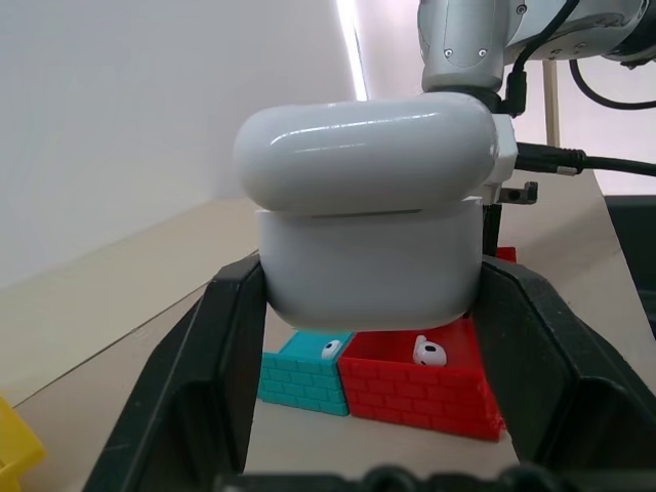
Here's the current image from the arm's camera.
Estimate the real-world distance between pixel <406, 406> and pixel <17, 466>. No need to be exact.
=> 18 centimeters
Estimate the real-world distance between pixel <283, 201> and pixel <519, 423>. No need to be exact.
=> 6 centimeters
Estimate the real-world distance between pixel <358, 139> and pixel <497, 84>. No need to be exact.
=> 22 centimeters
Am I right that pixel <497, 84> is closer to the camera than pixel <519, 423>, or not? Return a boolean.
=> false
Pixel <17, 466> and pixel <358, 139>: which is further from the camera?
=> pixel <17, 466>
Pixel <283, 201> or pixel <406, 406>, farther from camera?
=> pixel <406, 406>
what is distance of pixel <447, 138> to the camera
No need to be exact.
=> 7 centimeters
